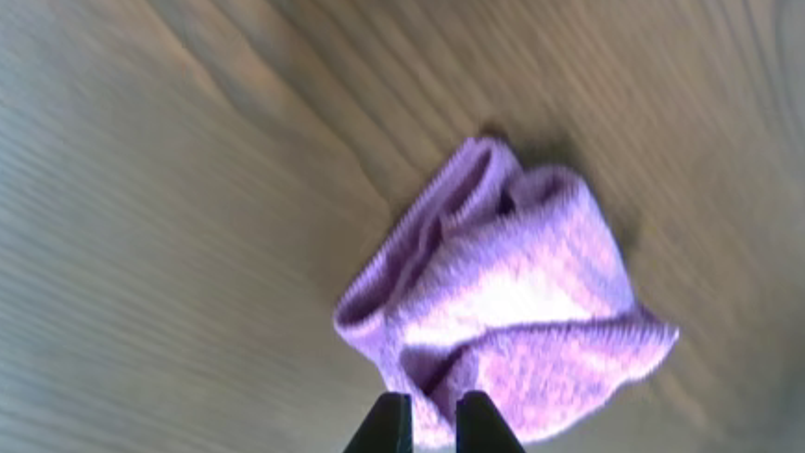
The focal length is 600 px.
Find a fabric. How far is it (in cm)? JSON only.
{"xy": [486, 307], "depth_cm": 24.8}
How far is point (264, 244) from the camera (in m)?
0.244
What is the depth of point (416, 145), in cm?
26.5
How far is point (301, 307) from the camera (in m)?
0.263
